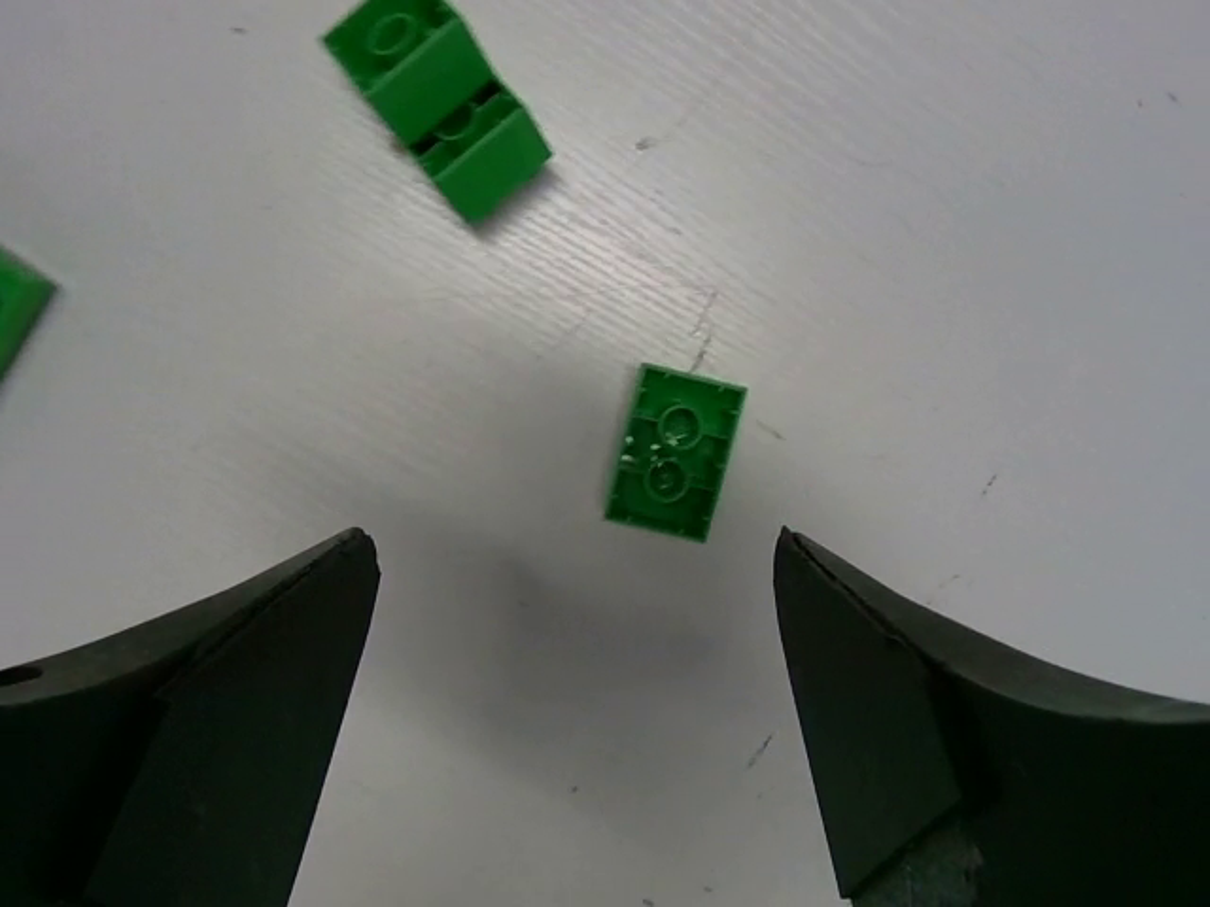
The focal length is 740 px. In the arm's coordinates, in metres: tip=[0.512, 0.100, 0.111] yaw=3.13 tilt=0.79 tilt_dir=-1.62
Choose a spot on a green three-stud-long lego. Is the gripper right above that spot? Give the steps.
Green three-stud-long lego: pixel (409, 55)
Where the gripper would land: (575, 488)
Offset right in the image ≈ -0.041 m
Offset up in the image ≈ 0.114 m
Image right, in the arm's axes = (cos(yaw), sin(yaw)) = (cos(3.13), sin(3.13)) = (-1.000, 0.012)
Image up, in the arm's axes = (-sin(yaw), cos(yaw)) = (-0.012, -1.000)
Move = offset right · image right + offset up · image up = -0.041 · (-1.000, 0.012) + 0.114 · (-0.012, -1.000) = (0.040, -0.114) m
New position = tip + move = (0.512, 0.100) + (0.040, -0.114) = (0.552, -0.014) m
Length of the move = √(0.040² + (-0.114)²) = 0.121 m
Lined up (within 0.02 m)? 0.121 ≥ 0.02, so no
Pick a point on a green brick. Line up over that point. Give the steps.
Green brick: pixel (488, 150)
Where the gripper would land: (575, 488)
Offset right in the image ≈ -0.023 m
Offset up in the image ≈ 0.094 m
Image right, in the arm's axes = (cos(yaw), sin(yaw)) = (cos(3.13), sin(3.13)) = (-1.000, 0.012)
Image up, in the arm's axes = (-sin(yaw), cos(yaw)) = (-0.012, -1.000)
Move = offset right · image right + offset up · image up = -0.023 · (-1.000, 0.012) + 0.094 · (-0.012, -1.000) = (0.022, -0.094) m
New position = tip + move = (0.512, 0.100) + (0.022, -0.094) = (0.534, 0.006) m
Length of the move = √(0.022² + (-0.094)²) = 0.097 m
Lined up to begin with (within 0.02 m)? 0.097 ≥ 0.02, so no
